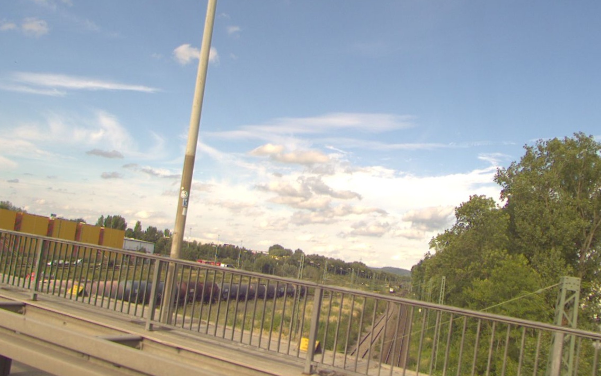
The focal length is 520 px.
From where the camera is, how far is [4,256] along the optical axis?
882cm

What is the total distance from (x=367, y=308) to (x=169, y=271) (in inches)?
117

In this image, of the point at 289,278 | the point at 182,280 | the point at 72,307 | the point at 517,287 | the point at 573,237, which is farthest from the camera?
the point at 573,237

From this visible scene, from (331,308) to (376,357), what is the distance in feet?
206

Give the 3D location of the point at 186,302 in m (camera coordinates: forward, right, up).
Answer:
(6.63, -1.46, -1.41)

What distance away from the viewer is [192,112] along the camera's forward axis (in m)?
7.55

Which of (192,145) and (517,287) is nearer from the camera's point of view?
(192,145)

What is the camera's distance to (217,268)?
21.3 feet

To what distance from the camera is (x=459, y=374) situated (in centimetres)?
5548

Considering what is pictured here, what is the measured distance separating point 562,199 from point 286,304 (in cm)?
8263

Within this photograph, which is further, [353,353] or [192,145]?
[353,353]

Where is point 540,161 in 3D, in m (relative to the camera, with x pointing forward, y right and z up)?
(79.39, 36.51, 3.84)

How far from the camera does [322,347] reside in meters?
62.5

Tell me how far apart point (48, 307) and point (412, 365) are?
60.7 m

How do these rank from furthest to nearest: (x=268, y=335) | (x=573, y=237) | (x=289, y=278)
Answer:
(x=573, y=237) → (x=268, y=335) → (x=289, y=278)

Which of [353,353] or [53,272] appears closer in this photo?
[53,272]

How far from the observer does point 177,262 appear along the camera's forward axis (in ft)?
22.4

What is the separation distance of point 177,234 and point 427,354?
65026mm

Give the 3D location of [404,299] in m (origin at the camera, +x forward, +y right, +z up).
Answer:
(5.20, 1.06, -1.09)

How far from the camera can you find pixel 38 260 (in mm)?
8180

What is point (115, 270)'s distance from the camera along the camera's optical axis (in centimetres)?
740

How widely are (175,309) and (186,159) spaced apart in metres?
2.03

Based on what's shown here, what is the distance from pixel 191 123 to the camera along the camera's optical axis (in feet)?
24.5
